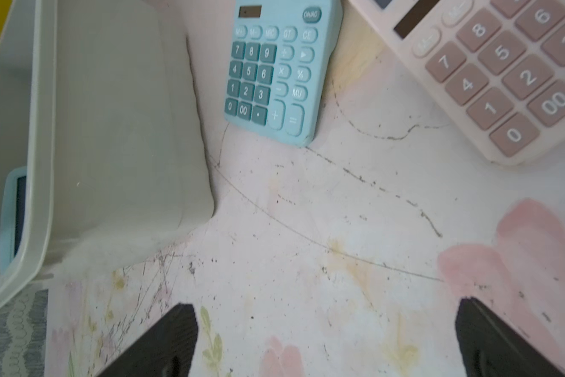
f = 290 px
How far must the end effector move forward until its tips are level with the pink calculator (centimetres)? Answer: 9.3
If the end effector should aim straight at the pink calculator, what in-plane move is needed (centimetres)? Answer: 10.6 to the right, 7.7 up
